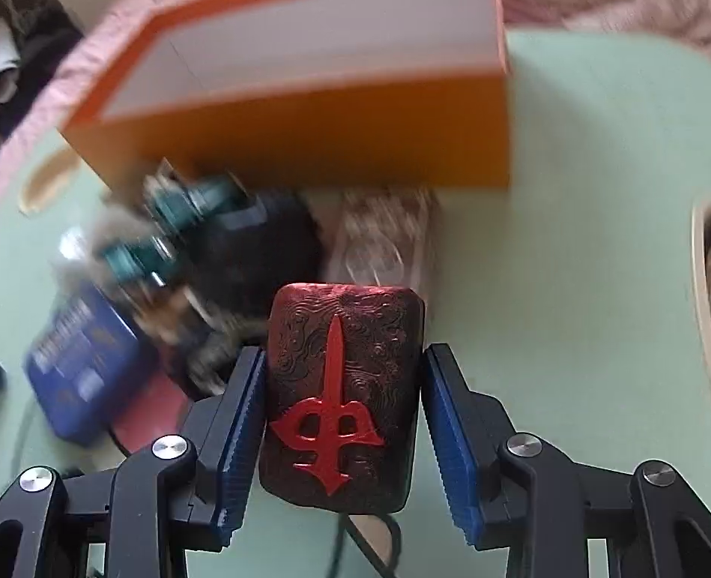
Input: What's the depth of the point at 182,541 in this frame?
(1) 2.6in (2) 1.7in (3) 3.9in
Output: (1) 2.6in
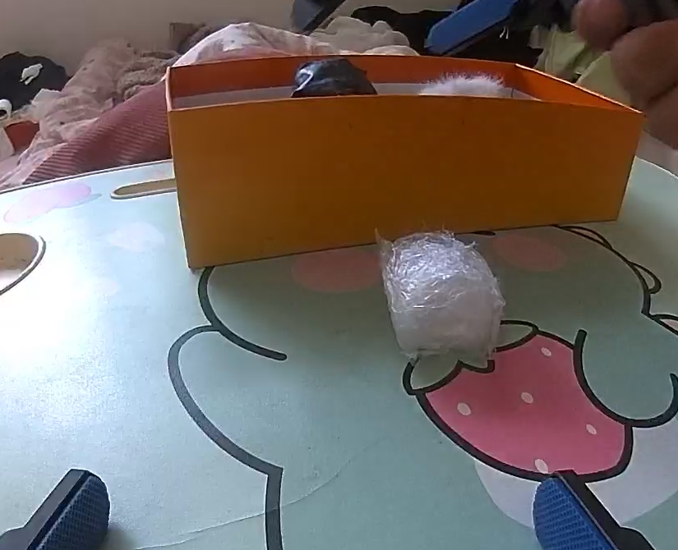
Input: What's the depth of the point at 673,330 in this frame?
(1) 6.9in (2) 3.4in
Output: (1) 6.9in
